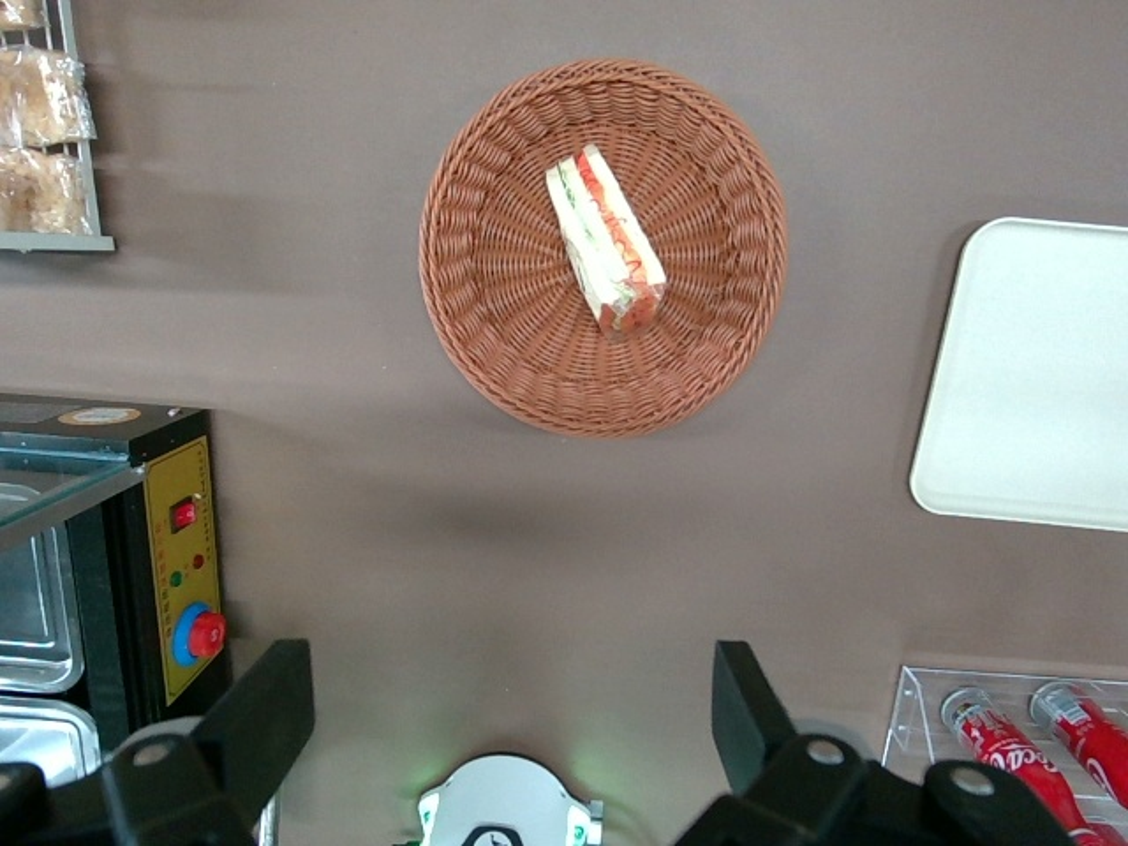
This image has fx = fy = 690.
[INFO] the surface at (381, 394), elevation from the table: 0 millimetres
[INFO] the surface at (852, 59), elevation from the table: 0 millimetres
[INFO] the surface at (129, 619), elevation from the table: 130 millimetres
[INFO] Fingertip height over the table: 475 millimetres
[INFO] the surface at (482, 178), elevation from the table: 23 millimetres
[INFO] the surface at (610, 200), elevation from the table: 79 millimetres
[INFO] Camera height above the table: 618 millimetres
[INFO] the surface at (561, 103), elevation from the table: 33 millimetres
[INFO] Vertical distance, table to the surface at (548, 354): 15 millimetres
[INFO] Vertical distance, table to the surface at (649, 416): 49 millimetres
